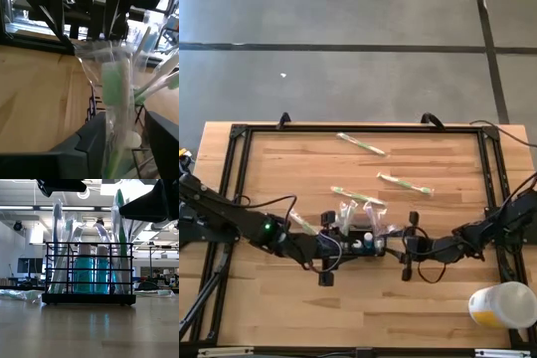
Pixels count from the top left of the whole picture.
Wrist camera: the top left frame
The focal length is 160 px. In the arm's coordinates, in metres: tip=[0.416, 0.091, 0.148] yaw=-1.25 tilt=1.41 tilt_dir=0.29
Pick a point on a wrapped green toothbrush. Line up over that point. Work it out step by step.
Wrapped green toothbrush: pixel (115, 94)
Spot straight below the gripper: (128, 116)
Gap right in the picture ≈ -0.012 m
Gap up in the picture ≈ 0.003 m
Picture right, in the arm's axes = (cos(yaw), sin(yaw)) = (cos(-1.25), sin(-1.25)) = (0.315, -0.949)
Picture up, in the arm's axes = (-sin(yaw), cos(yaw)) = (0.949, 0.315)
Move = gap right × picture right + gap up × picture up = -0.012 × (0.315, -0.949) + 0.003 × (0.949, 0.315) = (-0.001, 0.012) m
Target = tip + move = (0.416, 0.091) + (-0.001, 0.012) = (0.415, 0.103) m
Distance to move = √((-0.001)² + 0.012²) = 0.012 m
Lined up before moving (within 0.02 m)? 0.012 < 0.02, so yes
